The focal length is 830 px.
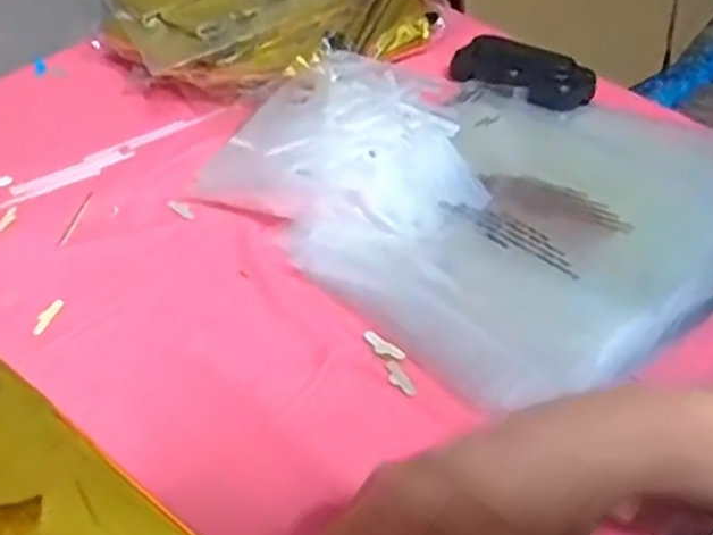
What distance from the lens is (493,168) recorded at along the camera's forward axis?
54.2 cm

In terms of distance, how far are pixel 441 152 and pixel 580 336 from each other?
0.568 ft

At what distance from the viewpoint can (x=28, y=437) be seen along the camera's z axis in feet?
1.449

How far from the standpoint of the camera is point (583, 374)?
425 millimetres

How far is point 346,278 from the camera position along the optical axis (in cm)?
49.8

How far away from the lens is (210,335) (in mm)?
502

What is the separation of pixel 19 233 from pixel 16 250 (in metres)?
0.015

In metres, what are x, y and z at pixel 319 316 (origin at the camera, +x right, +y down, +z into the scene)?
(-0.022, 0.029, 0.496)

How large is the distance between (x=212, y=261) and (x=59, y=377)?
11.6 cm

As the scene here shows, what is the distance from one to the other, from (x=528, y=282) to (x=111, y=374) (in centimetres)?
24.6

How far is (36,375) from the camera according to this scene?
485mm

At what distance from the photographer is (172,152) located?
612 millimetres

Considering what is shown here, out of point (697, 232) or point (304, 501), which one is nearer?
point (304, 501)

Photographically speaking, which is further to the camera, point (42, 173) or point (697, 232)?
point (42, 173)

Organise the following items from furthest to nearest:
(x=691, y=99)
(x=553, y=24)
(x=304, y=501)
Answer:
(x=553, y=24), (x=691, y=99), (x=304, y=501)

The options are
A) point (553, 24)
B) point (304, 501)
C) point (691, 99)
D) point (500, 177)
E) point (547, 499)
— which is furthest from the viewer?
point (553, 24)

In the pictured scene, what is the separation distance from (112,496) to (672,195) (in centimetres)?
35.9

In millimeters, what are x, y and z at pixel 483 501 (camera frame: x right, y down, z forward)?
(41, 76, 268)

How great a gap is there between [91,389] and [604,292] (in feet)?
0.964

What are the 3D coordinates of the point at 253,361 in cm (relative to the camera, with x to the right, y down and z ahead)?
(-5.9, 5.5, 48.5)

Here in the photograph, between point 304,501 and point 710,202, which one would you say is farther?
point 710,202

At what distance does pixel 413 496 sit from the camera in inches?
10.45

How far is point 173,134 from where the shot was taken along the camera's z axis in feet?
2.050
